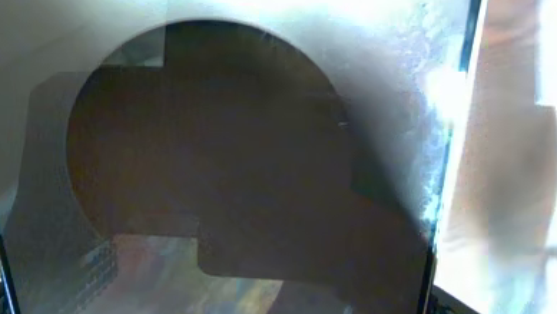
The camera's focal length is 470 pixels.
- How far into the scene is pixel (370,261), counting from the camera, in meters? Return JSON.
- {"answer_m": 0.086}
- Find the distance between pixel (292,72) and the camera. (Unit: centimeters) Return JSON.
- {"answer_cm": 7.1}
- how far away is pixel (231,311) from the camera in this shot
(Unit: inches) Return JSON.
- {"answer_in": 3.5}
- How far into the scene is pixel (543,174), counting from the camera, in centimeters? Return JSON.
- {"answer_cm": 52.0}
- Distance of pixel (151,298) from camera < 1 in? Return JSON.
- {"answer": false}
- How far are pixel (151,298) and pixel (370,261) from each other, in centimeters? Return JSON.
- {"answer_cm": 4.1}
